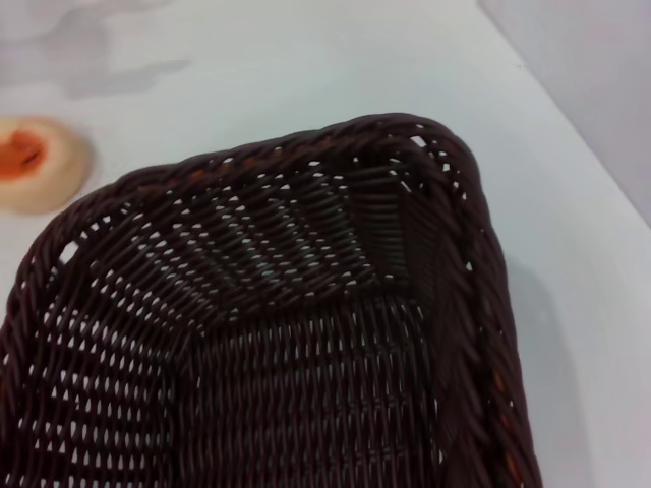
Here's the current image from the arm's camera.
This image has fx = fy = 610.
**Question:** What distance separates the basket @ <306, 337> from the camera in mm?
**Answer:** ~372 mm

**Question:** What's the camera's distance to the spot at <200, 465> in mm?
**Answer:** ~344 mm

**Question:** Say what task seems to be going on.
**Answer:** The camera is held over an empty container, perhaps to put something into it, though the photo doesn't make the task certain.

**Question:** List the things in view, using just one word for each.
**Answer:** Basket, table, bun-like object

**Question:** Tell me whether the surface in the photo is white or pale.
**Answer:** Yes, the surface is a pale white.

